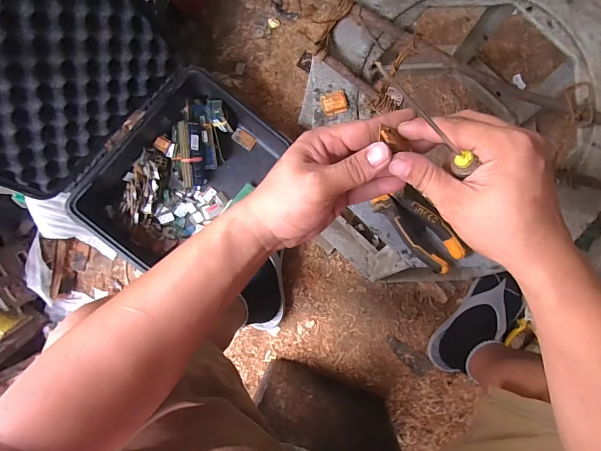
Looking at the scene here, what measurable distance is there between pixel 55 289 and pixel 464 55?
3.116ft

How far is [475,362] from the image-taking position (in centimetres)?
55.4

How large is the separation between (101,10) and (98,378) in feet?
1.807

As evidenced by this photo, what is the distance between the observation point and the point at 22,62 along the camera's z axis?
0.537 meters

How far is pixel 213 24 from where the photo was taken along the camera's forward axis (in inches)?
33.11

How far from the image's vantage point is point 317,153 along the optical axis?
10.25 inches

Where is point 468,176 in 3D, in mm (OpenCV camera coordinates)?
(112, -32, 227)

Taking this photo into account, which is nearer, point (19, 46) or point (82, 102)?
point (19, 46)

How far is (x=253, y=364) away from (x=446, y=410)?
0.426m

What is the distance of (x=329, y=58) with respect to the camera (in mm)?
418

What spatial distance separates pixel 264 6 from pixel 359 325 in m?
0.748

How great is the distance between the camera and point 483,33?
0.565m

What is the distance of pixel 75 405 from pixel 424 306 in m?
0.661

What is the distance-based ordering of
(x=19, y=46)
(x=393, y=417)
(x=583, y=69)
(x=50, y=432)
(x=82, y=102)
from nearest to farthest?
(x=50, y=432) → (x=583, y=69) → (x=19, y=46) → (x=82, y=102) → (x=393, y=417)

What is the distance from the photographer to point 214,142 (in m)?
0.786

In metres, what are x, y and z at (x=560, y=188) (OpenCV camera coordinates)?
(0.306, -0.043, 0.393)

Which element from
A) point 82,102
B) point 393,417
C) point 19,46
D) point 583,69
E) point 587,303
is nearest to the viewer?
point 587,303

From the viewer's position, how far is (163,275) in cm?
26.6

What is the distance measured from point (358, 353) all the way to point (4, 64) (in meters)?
0.761

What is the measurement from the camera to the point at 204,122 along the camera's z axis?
0.779 meters

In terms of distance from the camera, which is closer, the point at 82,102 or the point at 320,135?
the point at 320,135

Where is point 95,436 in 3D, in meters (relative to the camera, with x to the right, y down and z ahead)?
(-0.135, 0.140, 0.252)

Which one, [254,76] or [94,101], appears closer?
[94,101]
